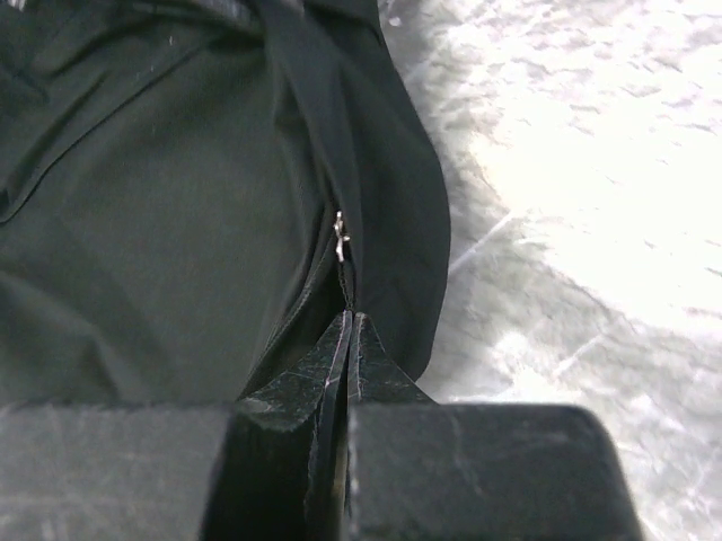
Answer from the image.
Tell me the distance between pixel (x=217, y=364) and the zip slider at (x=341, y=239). I get 10.6 cm.
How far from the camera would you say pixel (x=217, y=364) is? Pixel (x=217, y=364) sits about 22.0 cm away.
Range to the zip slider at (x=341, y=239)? 16.1 cm, roughly.
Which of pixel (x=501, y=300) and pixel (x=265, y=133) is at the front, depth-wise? That would be pixel (x=265, y=133).
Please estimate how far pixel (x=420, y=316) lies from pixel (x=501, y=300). Somewhere around 7.1 cm.
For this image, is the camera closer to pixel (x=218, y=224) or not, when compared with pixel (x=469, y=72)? Yes
